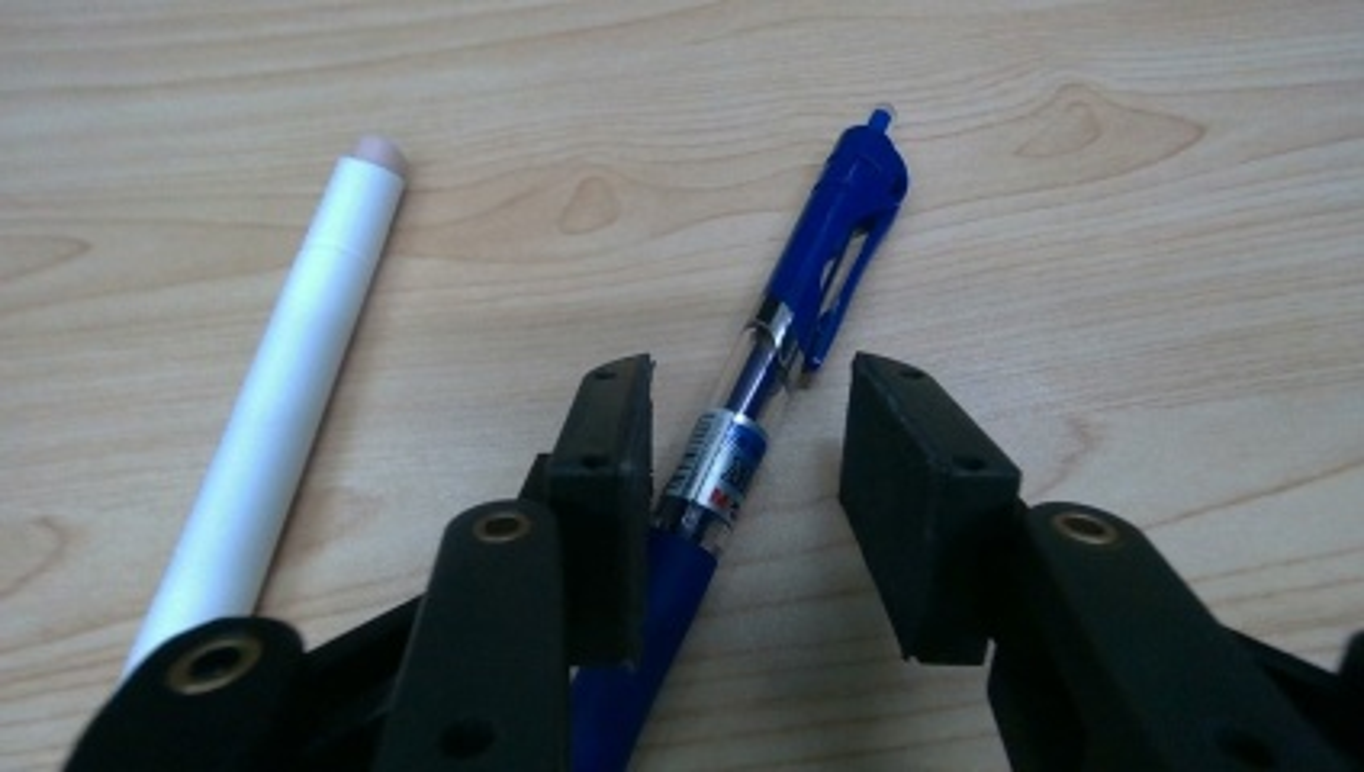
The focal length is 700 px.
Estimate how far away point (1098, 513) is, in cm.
6.8
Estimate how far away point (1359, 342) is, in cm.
11.7
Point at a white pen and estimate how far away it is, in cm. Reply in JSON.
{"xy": [223, 551], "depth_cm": 10.1}
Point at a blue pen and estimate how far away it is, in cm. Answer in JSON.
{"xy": [860, 191], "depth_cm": 12.6}
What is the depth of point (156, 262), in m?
0.140
